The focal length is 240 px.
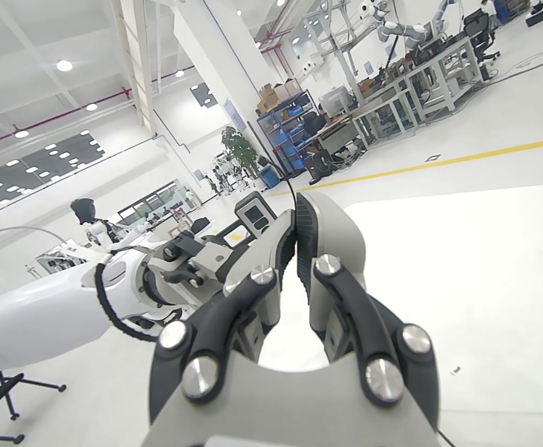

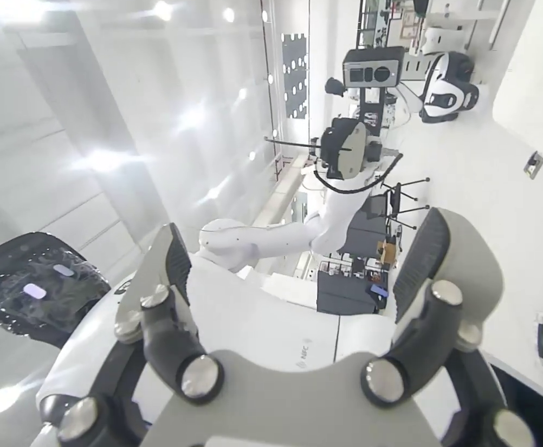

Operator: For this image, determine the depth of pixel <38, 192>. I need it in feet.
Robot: 12.2 ft from the camera.
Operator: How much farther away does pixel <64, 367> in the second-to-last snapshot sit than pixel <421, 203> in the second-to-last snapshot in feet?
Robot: Approximately 9.1 ft.
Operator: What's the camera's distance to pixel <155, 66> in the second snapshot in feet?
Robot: It's about 14.5 ft away.
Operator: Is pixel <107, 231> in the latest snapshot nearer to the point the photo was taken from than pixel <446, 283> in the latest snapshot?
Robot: no
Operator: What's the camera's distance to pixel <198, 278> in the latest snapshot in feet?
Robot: Depth: 1.4 ft.
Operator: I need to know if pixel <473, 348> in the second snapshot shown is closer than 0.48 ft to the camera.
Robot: yes
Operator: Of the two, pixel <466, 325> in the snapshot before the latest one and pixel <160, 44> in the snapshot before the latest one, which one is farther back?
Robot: Pixel <160, 44> in the snapshot before the latest one is further.
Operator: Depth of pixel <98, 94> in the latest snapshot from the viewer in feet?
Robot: Roughly 13.0 ft from the viewpoint.
